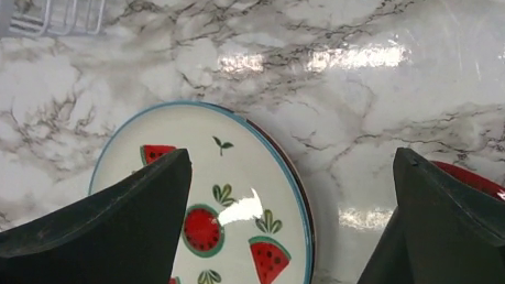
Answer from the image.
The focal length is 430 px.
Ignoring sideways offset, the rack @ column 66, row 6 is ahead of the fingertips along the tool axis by 10 inches.
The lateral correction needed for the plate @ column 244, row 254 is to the left.
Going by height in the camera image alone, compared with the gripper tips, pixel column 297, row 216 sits lower.
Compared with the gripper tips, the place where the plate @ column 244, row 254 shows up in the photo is lower.
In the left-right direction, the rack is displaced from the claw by 9 inches to the left.
